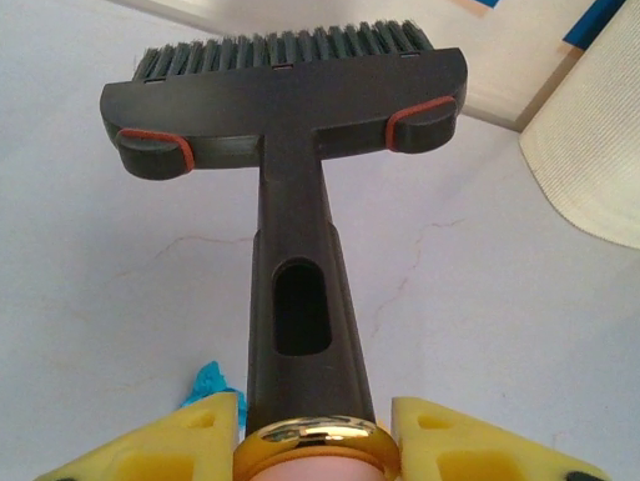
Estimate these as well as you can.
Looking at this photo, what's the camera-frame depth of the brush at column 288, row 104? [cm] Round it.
17 cm
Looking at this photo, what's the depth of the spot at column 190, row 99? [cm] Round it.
18 cm
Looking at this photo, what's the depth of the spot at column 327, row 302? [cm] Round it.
10 cm
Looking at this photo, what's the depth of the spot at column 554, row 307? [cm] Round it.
48 cm
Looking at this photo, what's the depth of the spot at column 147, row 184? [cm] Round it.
36 cm
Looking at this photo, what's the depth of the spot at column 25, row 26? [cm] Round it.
41 cm
